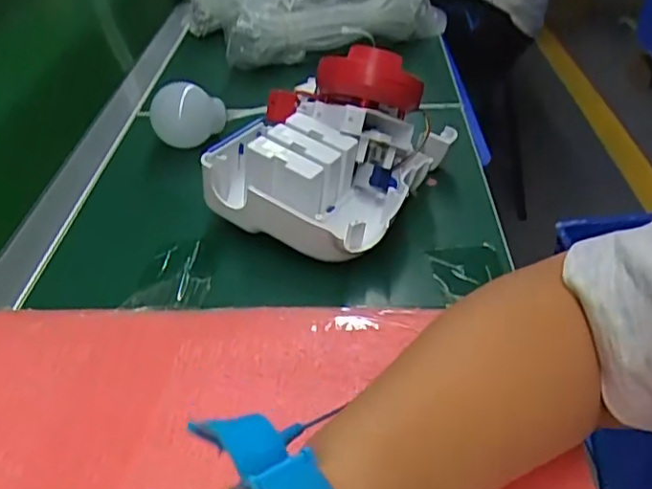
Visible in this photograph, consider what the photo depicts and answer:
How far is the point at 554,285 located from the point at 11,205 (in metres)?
1.45

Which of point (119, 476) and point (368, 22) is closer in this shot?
point (119, 476)

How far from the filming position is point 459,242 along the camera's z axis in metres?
0.45

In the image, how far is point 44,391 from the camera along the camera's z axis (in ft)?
1.14

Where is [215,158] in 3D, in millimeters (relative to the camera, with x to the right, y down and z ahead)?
(-83, -65, 454)

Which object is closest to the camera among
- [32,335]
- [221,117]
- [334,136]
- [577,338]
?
[577,338]

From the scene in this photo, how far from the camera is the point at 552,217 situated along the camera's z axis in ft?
5.81

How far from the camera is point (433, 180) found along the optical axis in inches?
20.24

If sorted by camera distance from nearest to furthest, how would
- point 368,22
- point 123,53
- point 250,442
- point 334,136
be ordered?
point 250,442, point 334,136, point 368,22, point 123,53

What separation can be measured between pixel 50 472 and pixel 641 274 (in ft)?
0.99

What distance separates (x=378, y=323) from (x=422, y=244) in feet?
0.34

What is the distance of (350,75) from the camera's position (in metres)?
0.46

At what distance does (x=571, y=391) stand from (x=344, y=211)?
256mm

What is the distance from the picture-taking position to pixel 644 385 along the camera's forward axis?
9.67 inches

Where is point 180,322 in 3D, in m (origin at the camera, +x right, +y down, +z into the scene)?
(-0.094, 0.051, 0.386)

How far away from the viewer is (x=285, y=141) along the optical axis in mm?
453

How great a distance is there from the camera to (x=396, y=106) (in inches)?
18.68

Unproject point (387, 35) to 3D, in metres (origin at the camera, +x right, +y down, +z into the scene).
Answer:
(0.081, -0.275, 0.790)

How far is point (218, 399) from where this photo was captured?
13.44 inches

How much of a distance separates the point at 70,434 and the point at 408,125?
331 millimetres

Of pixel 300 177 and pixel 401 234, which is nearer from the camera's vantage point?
pixel 300 177

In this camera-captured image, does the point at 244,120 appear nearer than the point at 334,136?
No

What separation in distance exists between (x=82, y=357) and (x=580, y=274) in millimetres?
287
